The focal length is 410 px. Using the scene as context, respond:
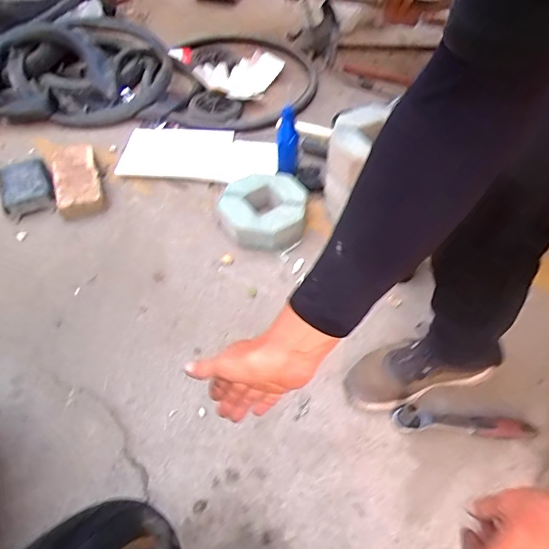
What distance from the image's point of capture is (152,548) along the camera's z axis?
17.22 inches

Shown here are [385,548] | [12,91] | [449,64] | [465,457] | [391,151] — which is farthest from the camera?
[12,91]

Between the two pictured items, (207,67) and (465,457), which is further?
(207,67)

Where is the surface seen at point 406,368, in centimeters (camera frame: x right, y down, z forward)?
(22.3, 15.8, 68.3)

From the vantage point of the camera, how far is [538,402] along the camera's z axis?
28.43 inches

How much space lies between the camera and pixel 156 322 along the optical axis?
820mm

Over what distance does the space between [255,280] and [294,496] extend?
42.2 centimetres

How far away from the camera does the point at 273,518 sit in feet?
2.079

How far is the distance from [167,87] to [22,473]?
108.4 centimetres

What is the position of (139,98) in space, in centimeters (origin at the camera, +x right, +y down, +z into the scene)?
(-40.6, -53.1, 122.1)

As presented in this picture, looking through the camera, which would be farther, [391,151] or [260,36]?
[260,36]

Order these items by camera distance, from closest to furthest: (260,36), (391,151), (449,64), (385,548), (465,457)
(449,64)
(391,151)
(385,548)
(465,457)
(260,36)

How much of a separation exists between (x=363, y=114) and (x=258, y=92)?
1.812ft

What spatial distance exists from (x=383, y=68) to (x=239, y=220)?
903 mm

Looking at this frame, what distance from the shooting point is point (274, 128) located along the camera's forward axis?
116.7 centimetres

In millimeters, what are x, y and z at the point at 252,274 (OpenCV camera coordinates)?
(-48, 1, 891)

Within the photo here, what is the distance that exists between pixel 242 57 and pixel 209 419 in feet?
3.876

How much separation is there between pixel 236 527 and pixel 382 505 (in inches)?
9.15

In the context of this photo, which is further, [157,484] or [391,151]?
[157,484]

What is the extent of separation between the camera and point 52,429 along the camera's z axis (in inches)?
27.92

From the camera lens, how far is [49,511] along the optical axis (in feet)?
2.073

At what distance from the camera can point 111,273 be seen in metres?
0.884

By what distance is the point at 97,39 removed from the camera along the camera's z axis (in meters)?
1.234
